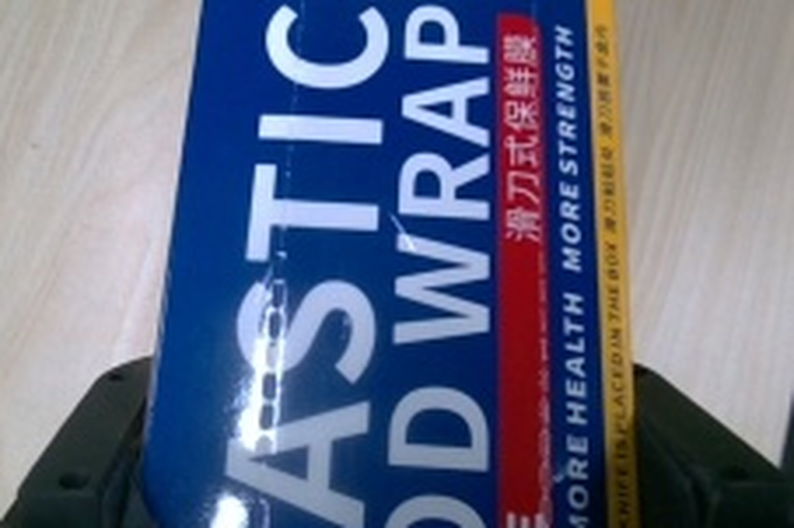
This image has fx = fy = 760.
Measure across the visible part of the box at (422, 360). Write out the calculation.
Real size ≈ 5.2 cm
Edge pixels: (159, 360), (627, 360)
Size in pixels = 627 - 159 = 468 px
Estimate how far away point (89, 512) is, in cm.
7.2
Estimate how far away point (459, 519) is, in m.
0.078
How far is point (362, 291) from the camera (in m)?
0.085
